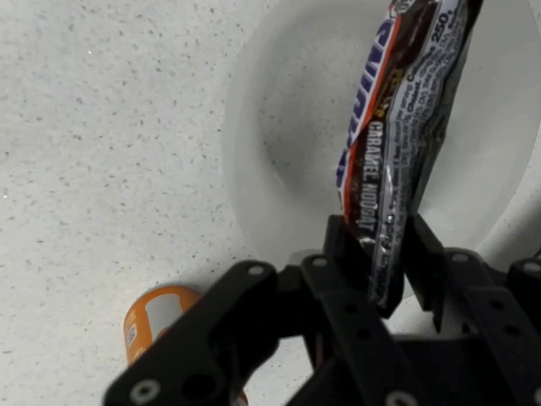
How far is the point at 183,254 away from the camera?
0.294 metres

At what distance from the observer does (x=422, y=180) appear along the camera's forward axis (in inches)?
5.81

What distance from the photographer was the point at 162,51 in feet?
0.787

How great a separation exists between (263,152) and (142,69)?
0.090m

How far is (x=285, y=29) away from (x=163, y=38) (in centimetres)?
7.3

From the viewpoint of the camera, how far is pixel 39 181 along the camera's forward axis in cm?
24.2

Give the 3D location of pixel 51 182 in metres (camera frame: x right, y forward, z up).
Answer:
(-0.121, 0.245, 0.012)

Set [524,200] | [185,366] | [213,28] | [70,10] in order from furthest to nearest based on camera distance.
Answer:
[524,200]
[213,28]
[70,10]
[185,366]

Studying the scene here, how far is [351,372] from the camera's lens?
0.264 ft

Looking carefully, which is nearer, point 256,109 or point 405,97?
point 405,97

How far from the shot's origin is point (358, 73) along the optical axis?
11.34 inches

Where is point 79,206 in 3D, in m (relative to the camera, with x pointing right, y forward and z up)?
(-0.111, 0.255, -0.002)

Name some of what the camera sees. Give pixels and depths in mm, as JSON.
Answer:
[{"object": "bar", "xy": [402, 119], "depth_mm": 136}, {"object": "bowl", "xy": [298, 137], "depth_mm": 290}]

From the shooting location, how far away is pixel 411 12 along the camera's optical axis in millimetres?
130

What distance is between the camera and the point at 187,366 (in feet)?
0.294

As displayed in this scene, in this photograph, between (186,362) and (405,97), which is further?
(405,97)

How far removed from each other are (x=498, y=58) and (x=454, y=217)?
0.424 feet

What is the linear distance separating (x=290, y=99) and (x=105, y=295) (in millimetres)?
175
